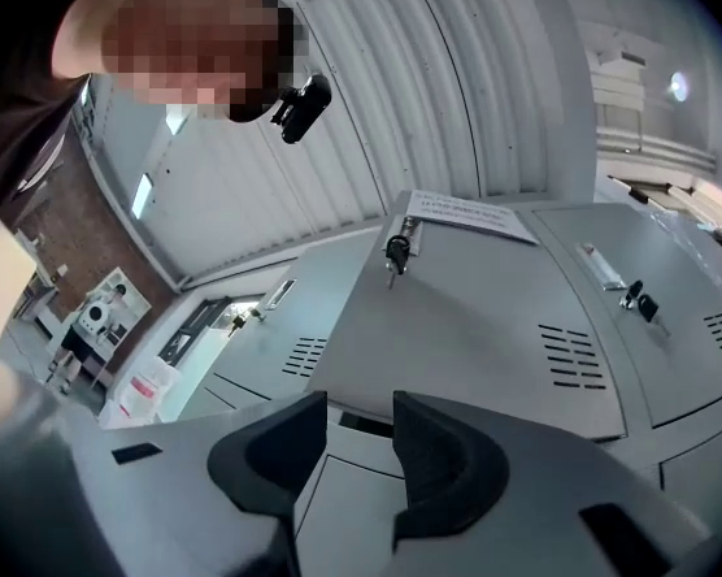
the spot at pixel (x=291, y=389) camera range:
8.8 in.
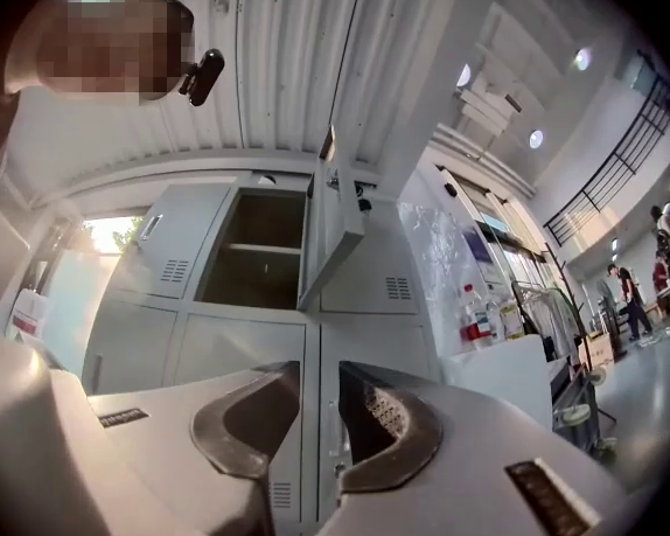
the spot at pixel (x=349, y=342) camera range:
14.0 in.
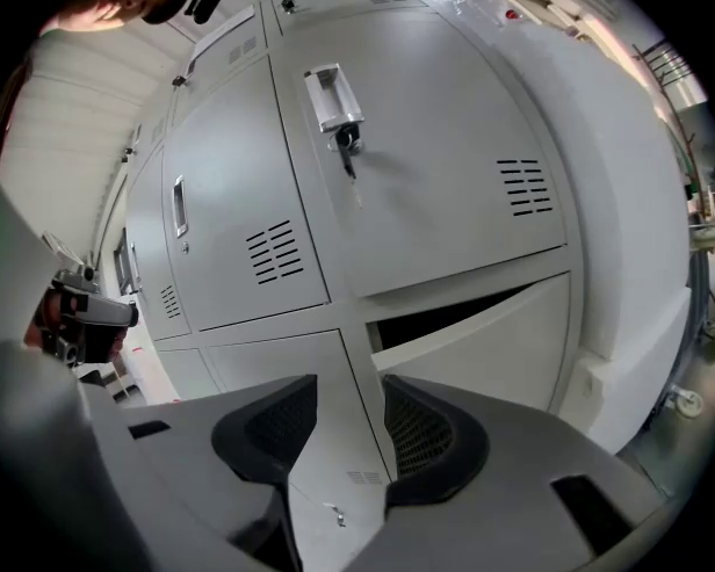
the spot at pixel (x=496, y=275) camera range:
5.8 in.
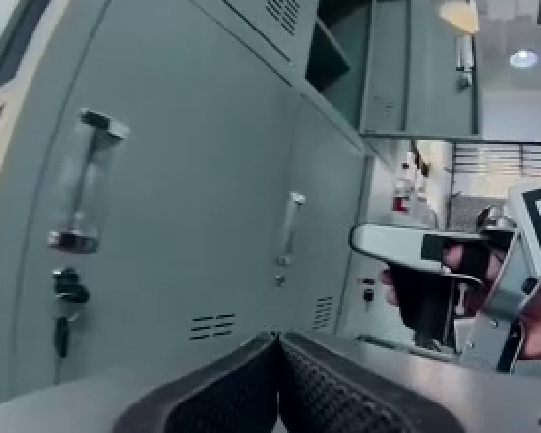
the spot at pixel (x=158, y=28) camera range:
9.1 in.
